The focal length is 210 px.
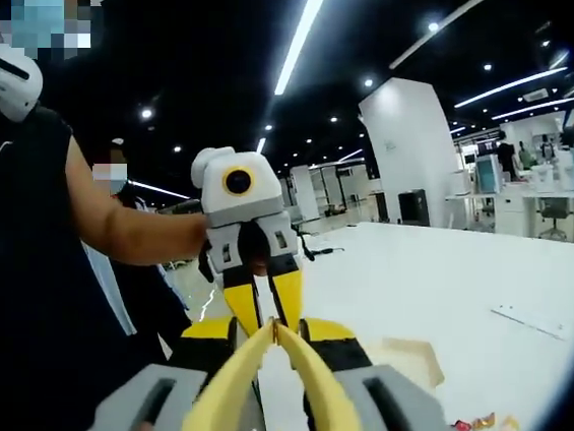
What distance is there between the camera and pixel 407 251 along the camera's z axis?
932mm

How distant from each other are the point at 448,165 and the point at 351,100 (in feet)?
6.498

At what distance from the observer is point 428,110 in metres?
2.482

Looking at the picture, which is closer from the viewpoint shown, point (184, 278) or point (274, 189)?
point (274, 189)

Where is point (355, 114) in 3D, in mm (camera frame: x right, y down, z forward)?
(1412, -2058, 3865)

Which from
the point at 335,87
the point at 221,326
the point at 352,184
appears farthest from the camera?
the point at 352,184

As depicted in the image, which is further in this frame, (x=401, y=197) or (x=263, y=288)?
(x=401, y=197)

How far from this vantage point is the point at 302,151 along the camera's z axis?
5.181 metres

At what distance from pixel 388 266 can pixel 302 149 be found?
4691 mm

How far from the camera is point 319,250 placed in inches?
51.82

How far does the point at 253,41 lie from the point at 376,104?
2162mm

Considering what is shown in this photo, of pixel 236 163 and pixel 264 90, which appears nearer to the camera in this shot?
pixel 236 163

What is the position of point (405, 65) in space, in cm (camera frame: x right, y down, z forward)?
(181.5, -223.2, 222.6)

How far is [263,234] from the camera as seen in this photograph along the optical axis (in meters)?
0.194

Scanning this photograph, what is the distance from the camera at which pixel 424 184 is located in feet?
8.168

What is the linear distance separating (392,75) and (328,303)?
3.341 metres

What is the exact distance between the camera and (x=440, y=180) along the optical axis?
8.007 ft

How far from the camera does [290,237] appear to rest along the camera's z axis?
0.608ft

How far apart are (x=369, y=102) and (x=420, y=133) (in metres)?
1.091

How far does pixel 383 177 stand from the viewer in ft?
10.791

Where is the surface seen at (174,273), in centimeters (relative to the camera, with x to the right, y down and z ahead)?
(-296.1, 153.4, 493.4)

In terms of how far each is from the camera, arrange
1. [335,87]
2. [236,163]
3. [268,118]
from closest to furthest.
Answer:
1. [236,163]
2. [335,87]
3. [268,118]

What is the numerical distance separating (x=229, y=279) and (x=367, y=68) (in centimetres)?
335.6
